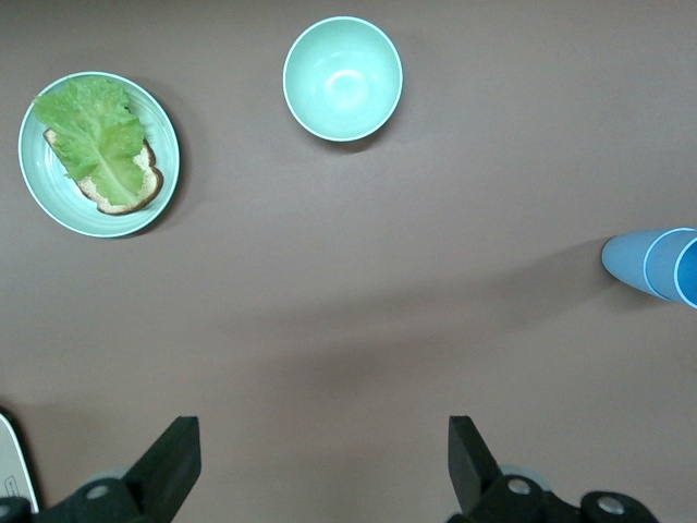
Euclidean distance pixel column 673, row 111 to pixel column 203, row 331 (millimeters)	656
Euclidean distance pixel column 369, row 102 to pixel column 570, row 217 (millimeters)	290
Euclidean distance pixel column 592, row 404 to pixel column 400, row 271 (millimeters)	317
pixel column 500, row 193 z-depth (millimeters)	530
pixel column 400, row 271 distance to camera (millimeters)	545
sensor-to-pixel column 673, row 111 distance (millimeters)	514
